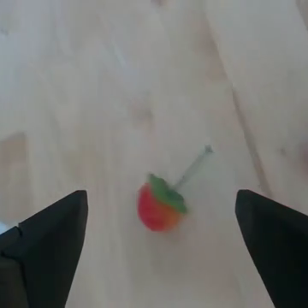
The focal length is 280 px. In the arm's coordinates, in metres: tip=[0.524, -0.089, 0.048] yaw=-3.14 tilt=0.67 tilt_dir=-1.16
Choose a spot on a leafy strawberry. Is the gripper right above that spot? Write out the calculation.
Leafy strawberry: at (162, 205)
Where the gripper would land: (180, 210)
Error right in the image ≈ -0.008 m
Error up in the image ≈ 0.002 m
Image right, in the arm's axes = (cos(yaw), sin(yaw)) = (cos(-3.14), sin(-3.14)) = (-1.000, -0.002)
Image up, in the arm's axes = (-sin(yaw), cos(yaw)) = (0.002, -1.000)
Move = error right × image right + error up × image up = -0.008 × (-1.000, -0.002) + 0.002 × (0.002, -1.000) = (0.008, -0.002) m
New position = tip + move = (0.524, -0.089) + (0.008, -0.002) = (0.532, -0.091) m
Length of the move = √(0.008² + (-0.002)²) = 0.008 m
Lined up (within 0.02 m)? 0.008 < 0.02, so yes
